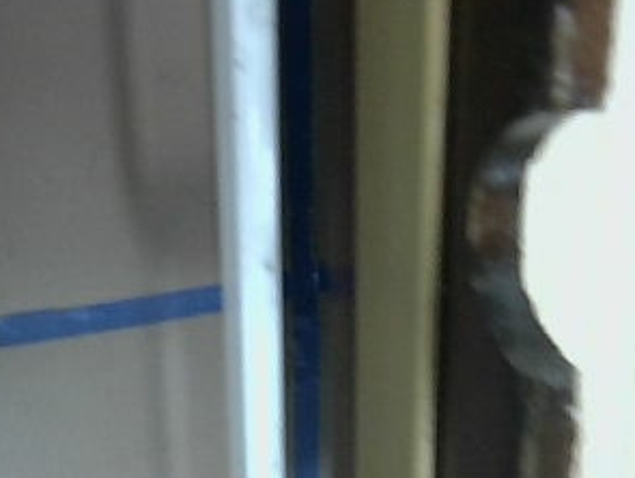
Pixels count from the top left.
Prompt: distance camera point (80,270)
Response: 32.6 cm

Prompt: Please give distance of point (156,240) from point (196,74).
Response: 5.7 cm

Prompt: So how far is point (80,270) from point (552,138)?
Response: 18.6 cm

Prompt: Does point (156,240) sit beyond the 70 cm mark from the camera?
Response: No

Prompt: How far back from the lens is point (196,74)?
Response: 33.0 cm

